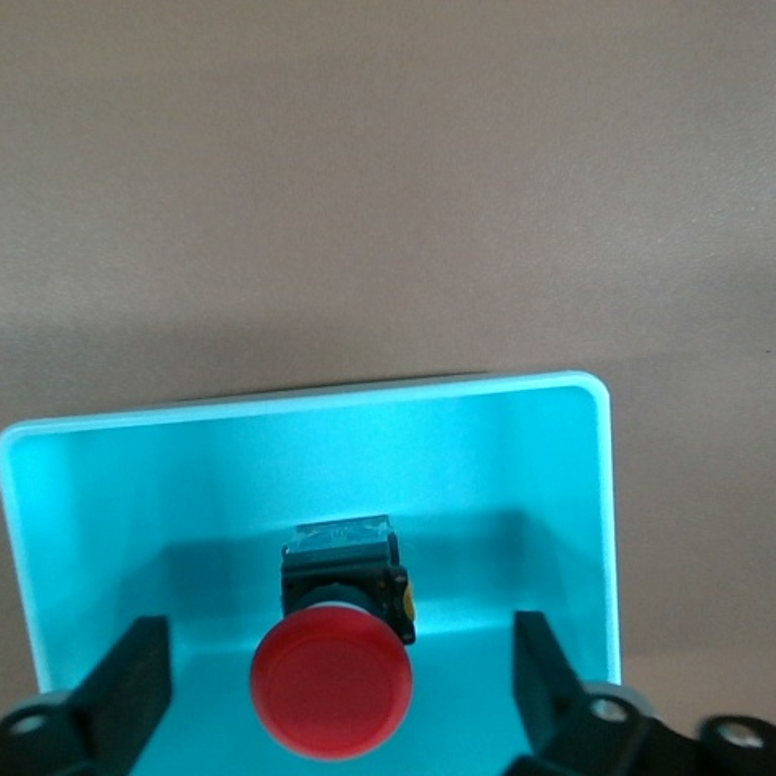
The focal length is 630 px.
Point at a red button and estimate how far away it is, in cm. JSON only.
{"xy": [330, 683], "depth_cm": 15.1}
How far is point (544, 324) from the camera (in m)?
0.21
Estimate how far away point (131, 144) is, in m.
0.20
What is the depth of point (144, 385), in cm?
21.6
